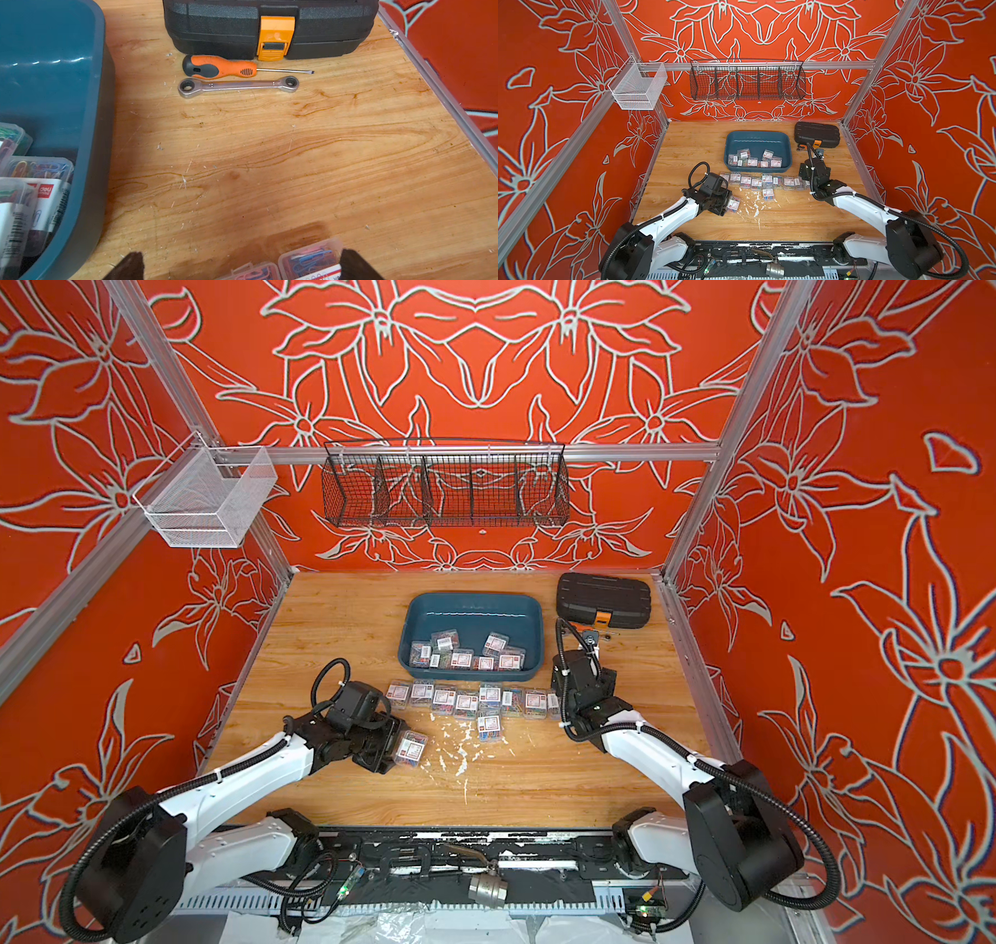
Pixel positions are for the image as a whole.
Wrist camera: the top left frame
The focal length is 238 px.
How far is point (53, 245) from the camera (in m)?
0.13
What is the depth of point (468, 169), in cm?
24.4
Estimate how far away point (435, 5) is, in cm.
36.4
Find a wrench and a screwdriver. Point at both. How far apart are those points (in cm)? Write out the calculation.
Wrench: pixel (238, 85), depth ≈ 27.5 cm
Screwdriver: pixel (222, 66), depth ≈ 26.7 cm
Difference across the image ≈ 2.5 cm
Depth difference = 27.5 - 26.7 = 0.8 cm
Distance = sqrt(difference across the image^2 + depth difference^2) = sqrt(2.5^2 + 0.8^2) = 2.6 cm
